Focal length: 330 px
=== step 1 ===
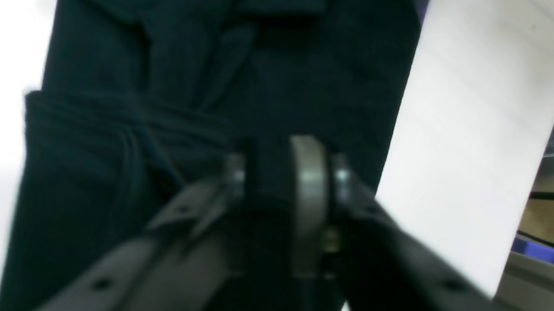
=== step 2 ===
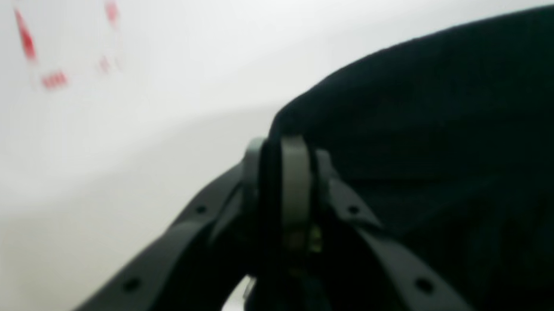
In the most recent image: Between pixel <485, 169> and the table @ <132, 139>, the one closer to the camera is pixel <485, 169>.
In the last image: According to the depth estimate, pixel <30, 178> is 25.2 centimetres from the camera.
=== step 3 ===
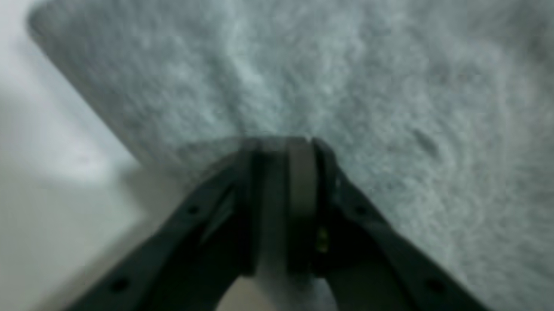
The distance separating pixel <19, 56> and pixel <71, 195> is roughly 5.4 centimetres.
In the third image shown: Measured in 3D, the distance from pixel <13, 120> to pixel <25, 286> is 6.6 centimetres.
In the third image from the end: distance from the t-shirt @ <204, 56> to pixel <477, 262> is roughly 22.4 centimetres
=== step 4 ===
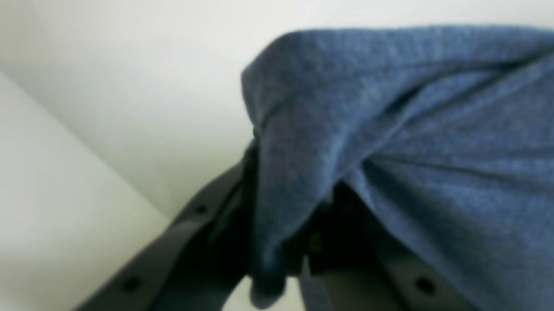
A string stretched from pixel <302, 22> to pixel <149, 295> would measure 43.7 centimetres.
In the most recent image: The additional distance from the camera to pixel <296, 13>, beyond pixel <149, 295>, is 37.9 centimetres.
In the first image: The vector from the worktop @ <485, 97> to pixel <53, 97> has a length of 27.2 centimetres.
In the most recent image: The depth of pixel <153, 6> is 42.6 centimetres.
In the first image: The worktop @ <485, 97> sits 22.0 centimetres from the camera.
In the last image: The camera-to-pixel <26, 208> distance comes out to 44.4 centimetres.
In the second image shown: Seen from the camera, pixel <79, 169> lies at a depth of 24.6 centimetres.
